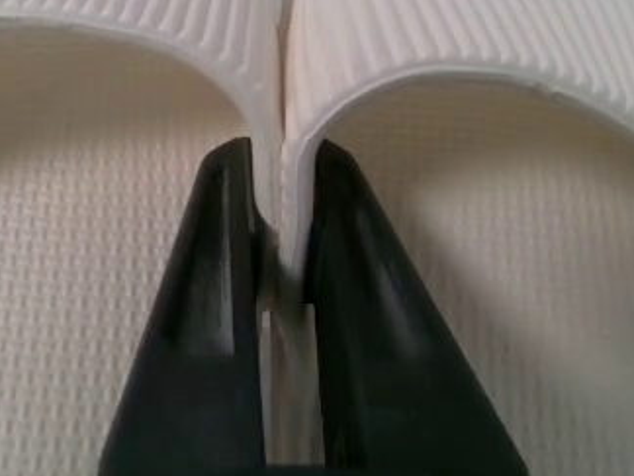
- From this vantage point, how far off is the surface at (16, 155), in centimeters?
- 22 centimeters.
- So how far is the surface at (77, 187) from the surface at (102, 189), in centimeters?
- 1 centimeter.
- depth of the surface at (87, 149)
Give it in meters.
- 0.21 meters.
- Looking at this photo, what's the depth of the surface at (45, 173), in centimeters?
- 22 centimeters.
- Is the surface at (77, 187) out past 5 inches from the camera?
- Yes.
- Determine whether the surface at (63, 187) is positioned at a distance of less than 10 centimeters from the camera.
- No.
